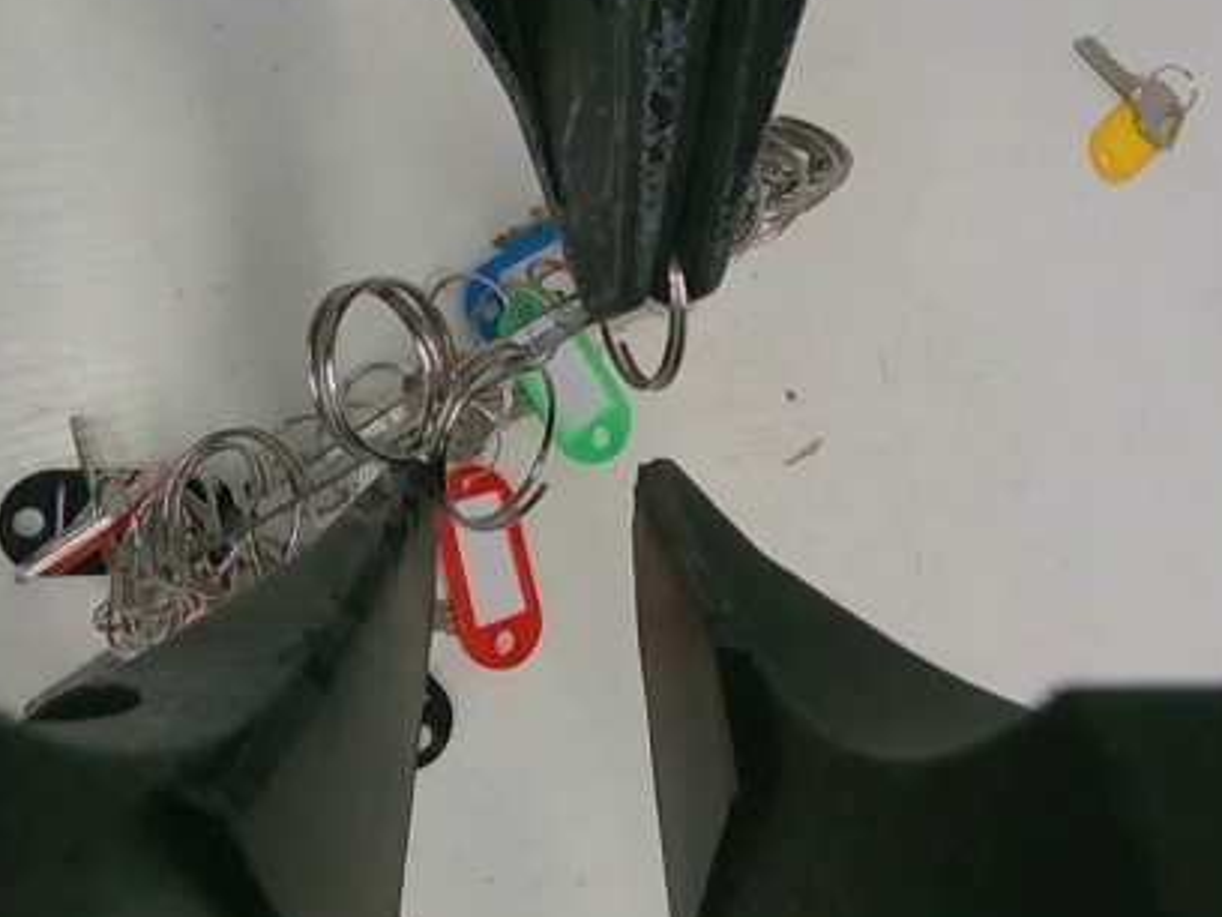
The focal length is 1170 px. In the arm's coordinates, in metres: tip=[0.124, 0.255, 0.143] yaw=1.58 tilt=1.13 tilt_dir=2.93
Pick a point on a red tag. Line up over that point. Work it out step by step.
Red tag: pixel (486, 561)
Where the gripper would land: (295, 524)
Offset right in the image ≈ 0.047 m
Offset up in the image ≈ -0.007 m
Image right, in the arm's axes = (cos(yaw), sin(yaw)) = (cos(1.58), sin(1.58)) = (-0.009, 1.000)
Image up, in the arm's axes = (-sin(yaw), cos(yaw)) = (-1.000, -0.009)
Move = offset right × image right + offset up × image up = 0.047 × (-0.009, 1.000) + (-0.007) × (-1.000, -0.009) = (0.007, 0.047) m
Goal = tip + move = (0.124, 0.255) + (0.007, 0.047) = (0.131, 0.302) m
Distance to move = √(0.007² + 0.047²) = 0.048 m
Lined up already (within 0.02 m)? 0.048 ≥ 0.02, so no
